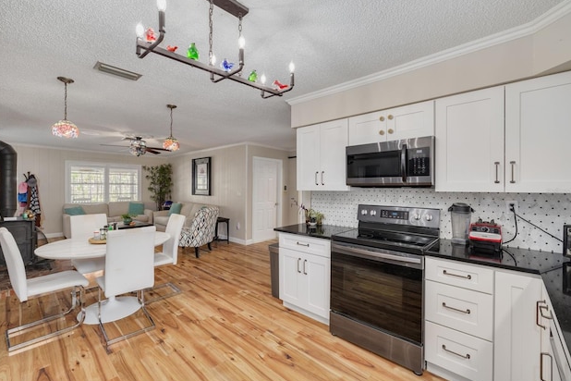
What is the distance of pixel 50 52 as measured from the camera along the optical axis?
2.12 meters

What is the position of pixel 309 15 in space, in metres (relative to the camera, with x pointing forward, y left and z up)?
(1.67, -0.15, 1.11)

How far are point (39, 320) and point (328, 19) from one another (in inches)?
150

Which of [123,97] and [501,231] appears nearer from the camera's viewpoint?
[501,231]

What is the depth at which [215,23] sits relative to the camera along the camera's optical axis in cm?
175

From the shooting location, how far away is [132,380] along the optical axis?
6.11ft

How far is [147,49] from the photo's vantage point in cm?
113

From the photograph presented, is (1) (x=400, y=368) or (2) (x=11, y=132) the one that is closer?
(1) (x=400, y=368)

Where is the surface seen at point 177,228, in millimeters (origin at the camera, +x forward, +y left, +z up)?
(3370, 1396, -498)

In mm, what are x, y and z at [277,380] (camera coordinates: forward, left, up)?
(1890, 59, -1378)

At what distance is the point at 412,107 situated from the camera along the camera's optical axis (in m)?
2.33

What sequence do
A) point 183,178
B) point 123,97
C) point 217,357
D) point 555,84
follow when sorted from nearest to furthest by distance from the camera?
point 555,84, point 217,357, point 123,97, point 183,178

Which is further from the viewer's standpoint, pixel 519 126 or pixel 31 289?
pixel 31 289

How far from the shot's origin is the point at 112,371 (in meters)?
1.95

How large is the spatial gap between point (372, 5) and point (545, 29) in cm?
120

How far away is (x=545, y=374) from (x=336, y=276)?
1.36 meters

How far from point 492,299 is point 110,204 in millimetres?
8577

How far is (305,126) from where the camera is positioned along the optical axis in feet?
10.3

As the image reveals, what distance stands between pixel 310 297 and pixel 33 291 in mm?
2497

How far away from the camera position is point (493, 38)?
6.28 feet

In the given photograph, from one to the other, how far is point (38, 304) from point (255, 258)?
3068 mm

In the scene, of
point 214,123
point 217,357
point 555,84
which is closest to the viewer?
point 555,84

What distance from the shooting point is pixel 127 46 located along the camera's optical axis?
6.76 feet
